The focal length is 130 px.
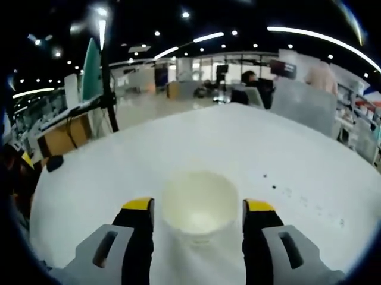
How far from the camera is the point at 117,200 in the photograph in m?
0.175

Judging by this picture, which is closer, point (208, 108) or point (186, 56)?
point (208, 108)

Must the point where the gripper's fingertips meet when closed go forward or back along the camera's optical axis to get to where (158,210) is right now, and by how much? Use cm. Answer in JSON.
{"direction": "forward", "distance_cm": 4.1}

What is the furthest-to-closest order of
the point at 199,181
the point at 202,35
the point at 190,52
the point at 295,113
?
the point at 190,52
the point at 202,35
the point at 295,113
the point at 199,181

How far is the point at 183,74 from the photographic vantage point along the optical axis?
4.820 meters

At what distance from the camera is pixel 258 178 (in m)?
0.228

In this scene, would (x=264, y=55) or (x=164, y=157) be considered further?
(x=264, y=55)

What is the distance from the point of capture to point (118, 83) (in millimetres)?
4274

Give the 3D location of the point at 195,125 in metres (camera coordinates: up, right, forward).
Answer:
(0.068, -0.004, 0.464)

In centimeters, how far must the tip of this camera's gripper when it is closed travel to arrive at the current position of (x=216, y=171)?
12.6

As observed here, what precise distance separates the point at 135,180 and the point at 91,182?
0.115m

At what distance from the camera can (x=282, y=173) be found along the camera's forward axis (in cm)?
23.2

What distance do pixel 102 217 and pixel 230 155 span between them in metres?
0.302

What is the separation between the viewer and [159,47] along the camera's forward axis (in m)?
4.019

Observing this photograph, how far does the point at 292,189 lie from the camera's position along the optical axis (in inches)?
7.44

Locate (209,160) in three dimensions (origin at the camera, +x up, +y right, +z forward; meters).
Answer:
(-0.035, 0.030, 0.284)

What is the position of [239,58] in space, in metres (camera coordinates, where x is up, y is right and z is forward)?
(3.555, 1.781, 4.149)

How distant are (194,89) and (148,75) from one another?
2.151 meters

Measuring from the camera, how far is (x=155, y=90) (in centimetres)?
495.5

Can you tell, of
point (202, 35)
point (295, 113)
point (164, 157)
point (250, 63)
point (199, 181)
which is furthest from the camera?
point (250, 63)

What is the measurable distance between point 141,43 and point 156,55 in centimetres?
99.8

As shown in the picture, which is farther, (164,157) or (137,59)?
(137,59)

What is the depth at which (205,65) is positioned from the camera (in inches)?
183.91

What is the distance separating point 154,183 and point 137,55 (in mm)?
6004

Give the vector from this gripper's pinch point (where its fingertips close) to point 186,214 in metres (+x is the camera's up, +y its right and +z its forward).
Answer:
(-0.008, -0.021, -0.026)

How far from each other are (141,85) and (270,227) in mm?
5817

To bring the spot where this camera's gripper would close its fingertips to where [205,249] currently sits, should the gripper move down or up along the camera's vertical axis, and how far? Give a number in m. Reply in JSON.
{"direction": "down", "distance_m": 0.076}
